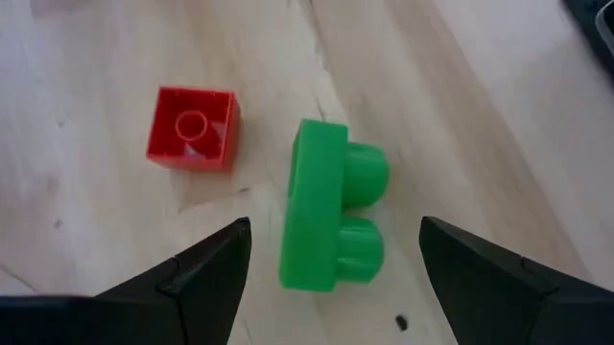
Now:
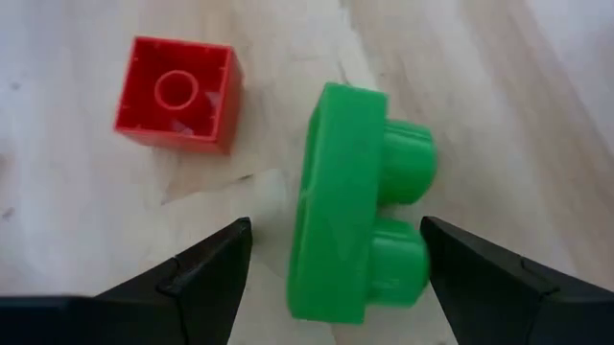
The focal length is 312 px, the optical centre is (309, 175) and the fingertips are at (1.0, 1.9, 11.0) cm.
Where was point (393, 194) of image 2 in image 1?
[357, 198]
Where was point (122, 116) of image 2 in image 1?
[151, 146]
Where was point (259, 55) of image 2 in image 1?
[252, 93]
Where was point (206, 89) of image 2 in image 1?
[214, 124]
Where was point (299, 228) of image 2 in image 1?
[287, 225]
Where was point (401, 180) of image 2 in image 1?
[362, 188]
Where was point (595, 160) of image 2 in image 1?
[516, 169]
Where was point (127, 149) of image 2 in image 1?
[151, 171]
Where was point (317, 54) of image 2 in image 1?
[297, 91]
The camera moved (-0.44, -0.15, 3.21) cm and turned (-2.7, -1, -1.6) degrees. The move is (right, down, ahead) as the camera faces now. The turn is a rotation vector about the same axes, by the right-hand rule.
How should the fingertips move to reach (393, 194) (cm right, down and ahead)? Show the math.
Same point in image 1: (357, 198)
Lens distortion: small
Corrected for the turn = (357, 198) rotated by (2.7, 1, 1.6) degrees = (362, 185)
Parallax in x = 362 - 393 = -31 px
Pixels from centre = 362 - 309 = 53 px
Depth = (focal length * move right - pixels from centre * move ahead) / parallax = (312 * (-0.44) - 53 * 3.21) / (-31) = (-137.28 - 170.13) / (-31) = -307.41 / (-31) = 9.9 cm
Right of the camera = (x - centre x) * depth / focal length = (393 - 309) * 9.9 / 312 = 2.7 cm
Down from the camera = (y - centre y) * depth / focal length = (194 - 175) * 9.9 / 312 = 0.6 cm
From the fingertips = (right, down, depth) - fingertips = (2.7, 0.6, 9.9) - (1.0, 1.9, 11.0) = (1.7, -1.3, -1.1) cm
Between the fingers? maybe
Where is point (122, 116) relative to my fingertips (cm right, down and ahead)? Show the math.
Same point in image 1: (151, 146)
Lens distortion: small
Corrected for the turn = (151, 146) rotated by (2.7, 1, 1.6) degrees = (158, 127)
Parallax in x = 158 - 122 = 36 px
Pixels from centre = 158 - 309 = -151 px
Depth = (focal length * move right - pixels from centre * move ahead) / parallax = (312 * (-0.44) - (-151) * 3.21) / 36 = (-137.28 - (-484.71)) / 36 = 347.43 / 36 = 9.7 cm
Right of the camera = (x - centre x) * depth / focal length = (122 - 309) * 9.7 / 312 = -5.8 cm
Down from the camera = (y - centre y) * depth / focal length = (116 - 175) * 9.7 / 312 = -1.8 cm
From the fingertips = (right, down, depth) - fingertips = (-5.8, -1.8, 9.7) - (1.0, 1.9, 11.0) = (-6.8, -3.7, -1.3) cm
Between the fingers? no
